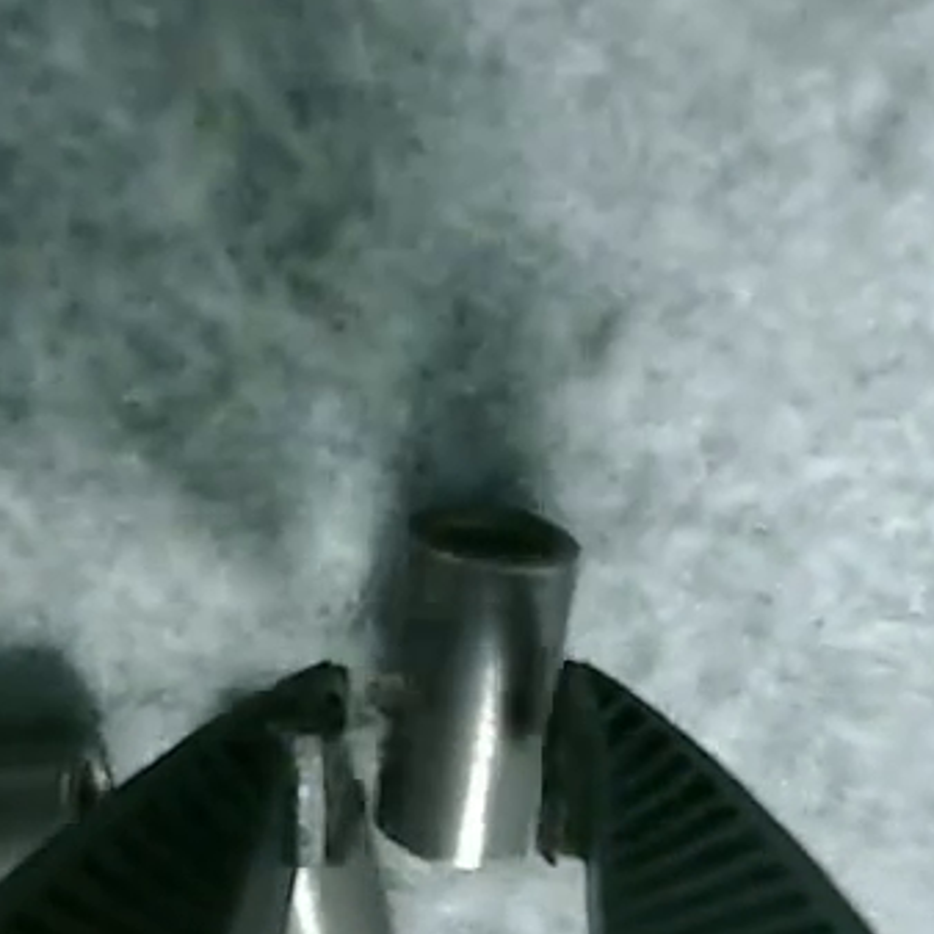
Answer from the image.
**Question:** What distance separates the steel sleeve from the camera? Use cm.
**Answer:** 12.3 cm

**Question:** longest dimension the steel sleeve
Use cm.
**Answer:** 3.6 cm

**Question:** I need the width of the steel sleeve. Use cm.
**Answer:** 1.7 cm

